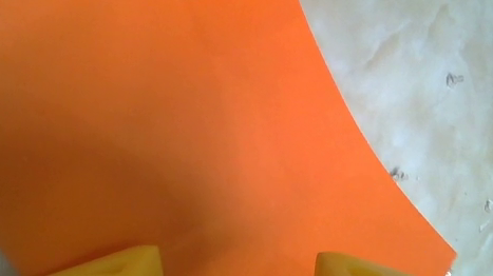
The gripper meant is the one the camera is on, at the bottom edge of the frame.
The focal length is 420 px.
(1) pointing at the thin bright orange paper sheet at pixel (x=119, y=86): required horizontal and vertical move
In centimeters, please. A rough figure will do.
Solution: Needs 3 cm to the left and 4 cm up to point at the thin bright orange paper sheet.
